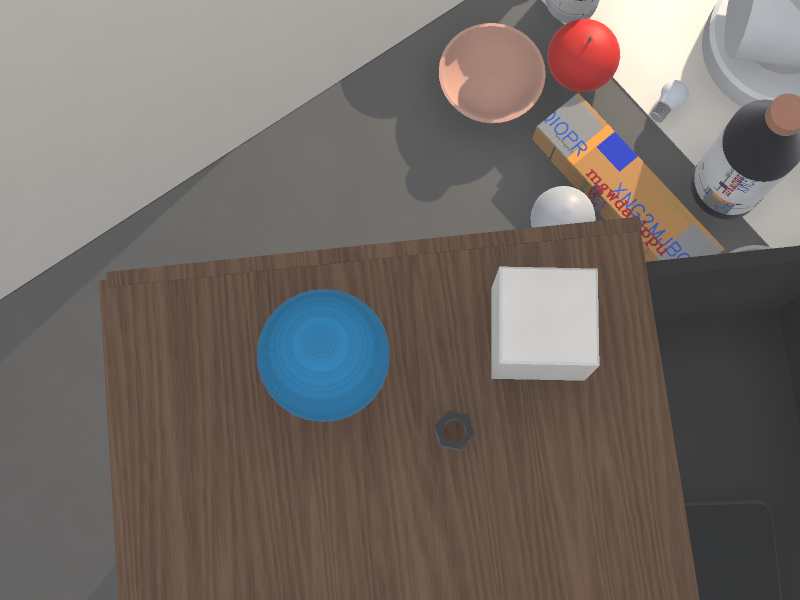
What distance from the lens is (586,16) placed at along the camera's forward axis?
1159mm

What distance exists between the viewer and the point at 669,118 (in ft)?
3.76

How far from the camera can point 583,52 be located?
1.10m

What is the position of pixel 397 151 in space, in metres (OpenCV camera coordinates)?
(-0.002, -0.136, 1.138)

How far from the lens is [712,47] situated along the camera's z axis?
44.46 inches

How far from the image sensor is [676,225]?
108.8 cm

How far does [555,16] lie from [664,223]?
0.757ft

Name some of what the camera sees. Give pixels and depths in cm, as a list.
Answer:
- nut [459,419]: 55.8 cm
- box [620,182]: 109.6 cm

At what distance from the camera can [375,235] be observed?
1120 mm

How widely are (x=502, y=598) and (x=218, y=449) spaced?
5.66 inches

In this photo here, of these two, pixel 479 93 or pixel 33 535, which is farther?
pixel 479 93

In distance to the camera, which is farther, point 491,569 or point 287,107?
point 287,107

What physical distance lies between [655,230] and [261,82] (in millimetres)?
901

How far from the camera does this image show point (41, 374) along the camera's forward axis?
3.569ft

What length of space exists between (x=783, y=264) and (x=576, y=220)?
444 millimetres

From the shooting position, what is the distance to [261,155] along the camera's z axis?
1135 millimetres

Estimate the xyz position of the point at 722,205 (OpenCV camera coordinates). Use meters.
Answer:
(0.285, -0.083, 1.094)

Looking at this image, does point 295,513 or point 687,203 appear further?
point 687,203
